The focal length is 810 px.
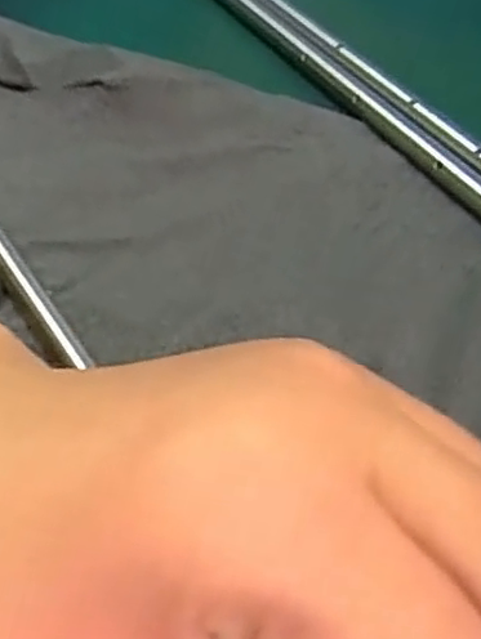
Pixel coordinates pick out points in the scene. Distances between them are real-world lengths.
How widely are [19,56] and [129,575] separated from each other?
0.219 m

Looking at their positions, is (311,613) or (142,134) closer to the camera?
(311,613)

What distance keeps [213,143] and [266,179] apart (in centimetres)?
2.1

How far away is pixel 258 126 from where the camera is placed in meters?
0.236

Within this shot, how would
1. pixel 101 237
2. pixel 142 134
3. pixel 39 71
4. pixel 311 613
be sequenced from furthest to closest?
pixel 39 71, pixel 142 134, pixel 101 237, pixel 311 613

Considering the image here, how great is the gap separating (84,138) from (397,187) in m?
0.095

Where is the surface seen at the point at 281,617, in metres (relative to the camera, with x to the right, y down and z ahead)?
(0.005, 0.033, 0.090)

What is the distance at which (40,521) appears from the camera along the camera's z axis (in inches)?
4.03

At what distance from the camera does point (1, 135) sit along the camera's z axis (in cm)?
25.3

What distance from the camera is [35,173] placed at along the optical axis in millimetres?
239

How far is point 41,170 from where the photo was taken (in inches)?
9.40

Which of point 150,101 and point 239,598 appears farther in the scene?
point 150,101

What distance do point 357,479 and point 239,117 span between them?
0.163 m

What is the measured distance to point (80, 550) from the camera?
97 millimetres

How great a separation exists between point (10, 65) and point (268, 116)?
9.2cm

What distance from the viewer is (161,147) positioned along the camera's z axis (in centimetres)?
23.9

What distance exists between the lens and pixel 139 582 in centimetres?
9.3

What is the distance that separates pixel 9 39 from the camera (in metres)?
0.278

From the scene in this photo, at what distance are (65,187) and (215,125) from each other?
0.046 metres

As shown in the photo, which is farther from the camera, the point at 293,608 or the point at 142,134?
the point at 142,134

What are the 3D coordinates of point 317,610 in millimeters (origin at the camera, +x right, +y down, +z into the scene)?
(9, 32, 88)

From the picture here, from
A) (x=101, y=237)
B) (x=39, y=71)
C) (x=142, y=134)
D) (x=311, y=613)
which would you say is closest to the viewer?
(x=311, y=613)

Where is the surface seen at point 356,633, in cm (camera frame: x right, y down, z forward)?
(1.3, 3.5, 8.8)
